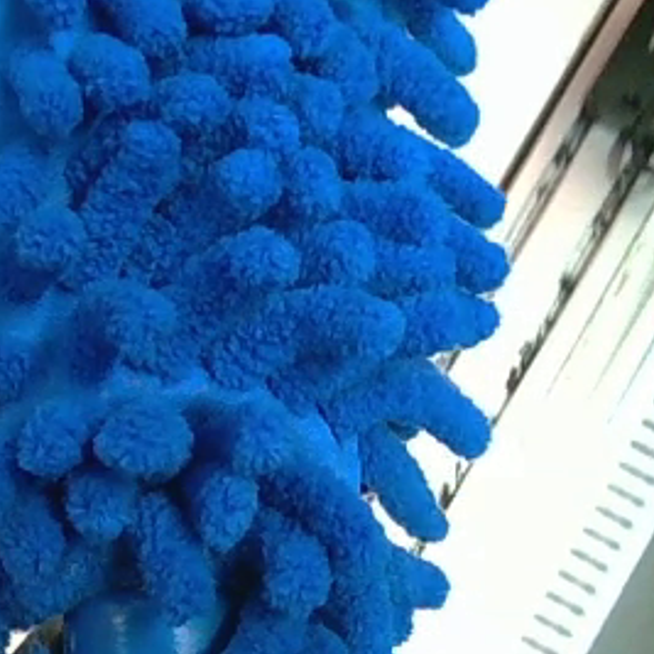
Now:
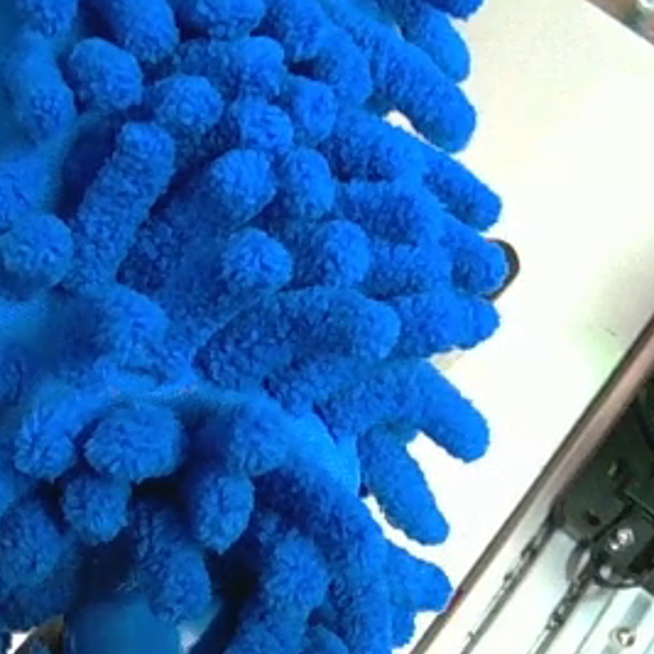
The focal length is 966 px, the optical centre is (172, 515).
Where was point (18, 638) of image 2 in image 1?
moved
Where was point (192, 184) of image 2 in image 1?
moved
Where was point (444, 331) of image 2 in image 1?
moved
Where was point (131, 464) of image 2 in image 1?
moved
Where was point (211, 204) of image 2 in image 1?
moved
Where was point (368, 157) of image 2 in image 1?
moved
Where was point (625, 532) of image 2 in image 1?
out of view
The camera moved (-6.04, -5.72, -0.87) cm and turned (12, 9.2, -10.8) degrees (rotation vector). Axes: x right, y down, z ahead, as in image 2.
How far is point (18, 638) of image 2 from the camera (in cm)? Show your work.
Match in image 1: it moved, so can't triangulate
Depth ≈ 12.5 cm
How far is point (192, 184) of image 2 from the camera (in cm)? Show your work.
Match in image 1: it moved, so can't triangulate
Depth ≈ 10.8 cm
